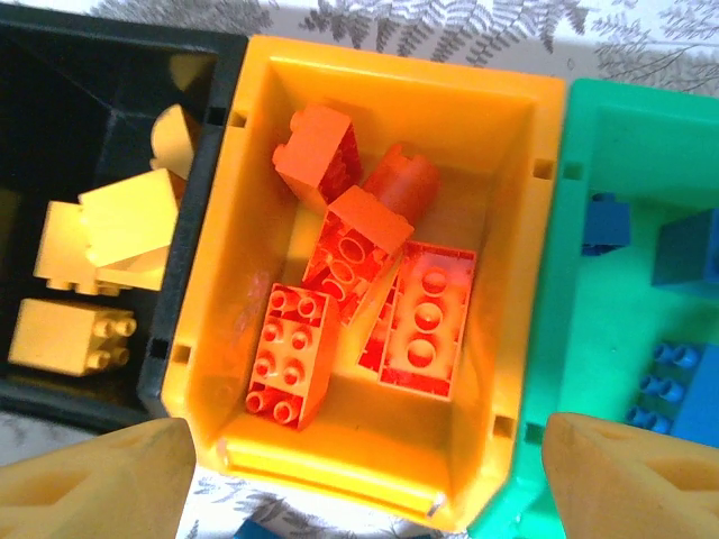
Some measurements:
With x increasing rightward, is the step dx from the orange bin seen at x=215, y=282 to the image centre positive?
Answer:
yes
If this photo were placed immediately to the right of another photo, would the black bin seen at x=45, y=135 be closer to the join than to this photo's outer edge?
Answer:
yes
